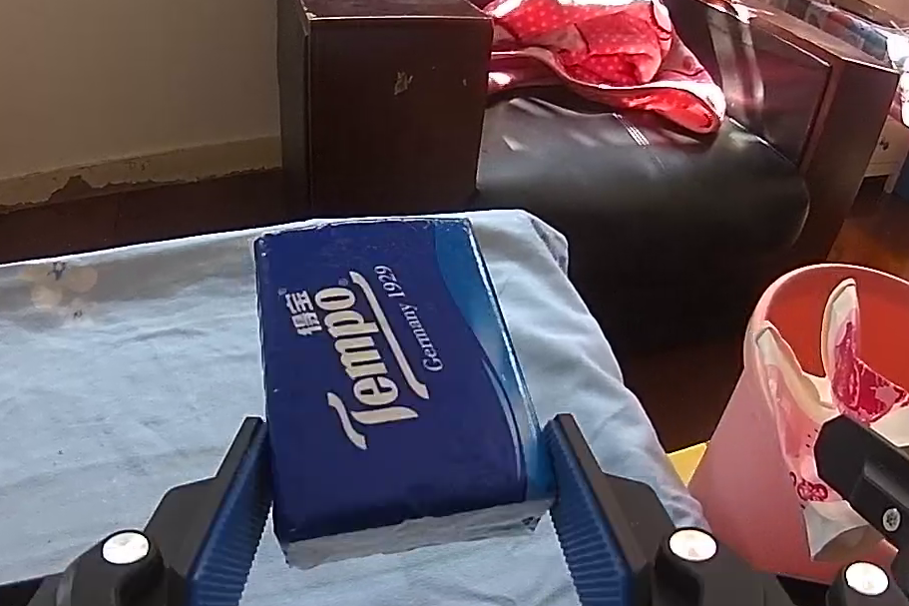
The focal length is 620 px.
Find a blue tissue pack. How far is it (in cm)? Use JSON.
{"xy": [403, 428], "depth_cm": 10.9}
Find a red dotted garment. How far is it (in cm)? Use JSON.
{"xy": [592, 32], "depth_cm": 86.0}
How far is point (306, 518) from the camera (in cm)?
9.9
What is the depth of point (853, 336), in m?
0.152
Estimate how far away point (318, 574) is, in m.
0.203
